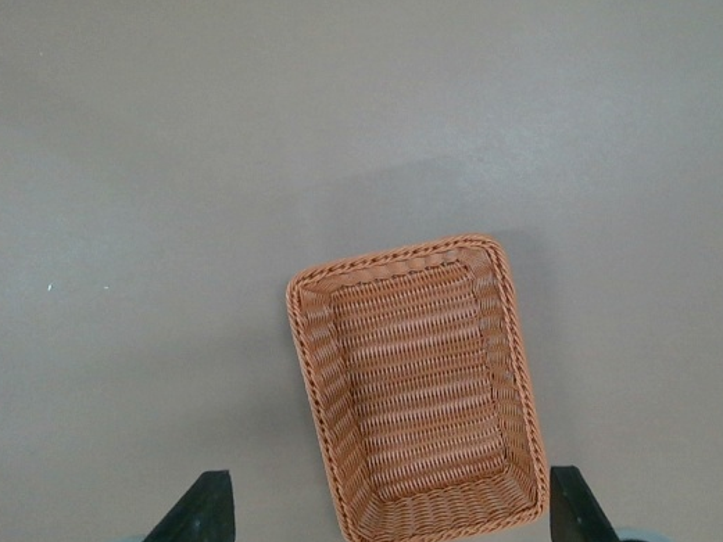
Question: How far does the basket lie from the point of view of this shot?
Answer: 64.9 cm.

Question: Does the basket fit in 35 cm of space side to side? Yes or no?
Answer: Yes.

